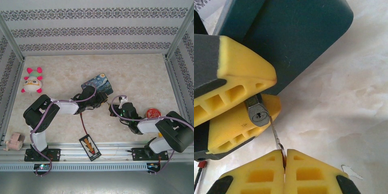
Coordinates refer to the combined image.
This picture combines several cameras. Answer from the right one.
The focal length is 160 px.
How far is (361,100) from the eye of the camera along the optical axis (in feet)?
0.47

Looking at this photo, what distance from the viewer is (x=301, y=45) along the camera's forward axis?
120 millimetres

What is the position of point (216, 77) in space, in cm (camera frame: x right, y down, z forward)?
(-3.6, -0.9, 7.4)

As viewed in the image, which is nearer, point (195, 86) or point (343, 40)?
point (195, 86)

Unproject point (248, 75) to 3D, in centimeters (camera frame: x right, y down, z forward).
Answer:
(-2.3, -1.2, 8.4)

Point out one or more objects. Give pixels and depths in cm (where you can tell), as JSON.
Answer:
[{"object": "padlock", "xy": [258, 114], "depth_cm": 10.7}, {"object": "key", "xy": [275, 134]}, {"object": "painted tin", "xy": [306, 36], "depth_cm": 11.5}]

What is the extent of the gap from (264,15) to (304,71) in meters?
0.11

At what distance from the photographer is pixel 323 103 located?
6.38 inches

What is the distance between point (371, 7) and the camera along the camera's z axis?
0.596 feet

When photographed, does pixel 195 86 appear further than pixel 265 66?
No

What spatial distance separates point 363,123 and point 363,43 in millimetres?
85

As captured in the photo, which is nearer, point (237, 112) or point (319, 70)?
point (237, 112)

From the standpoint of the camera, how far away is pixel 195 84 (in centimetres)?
7.1

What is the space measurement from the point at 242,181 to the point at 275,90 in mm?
109

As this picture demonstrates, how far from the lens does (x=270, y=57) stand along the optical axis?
0.12m

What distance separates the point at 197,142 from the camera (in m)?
0.11

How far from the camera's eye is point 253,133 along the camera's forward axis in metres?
0.13

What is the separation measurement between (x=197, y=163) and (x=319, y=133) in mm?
210
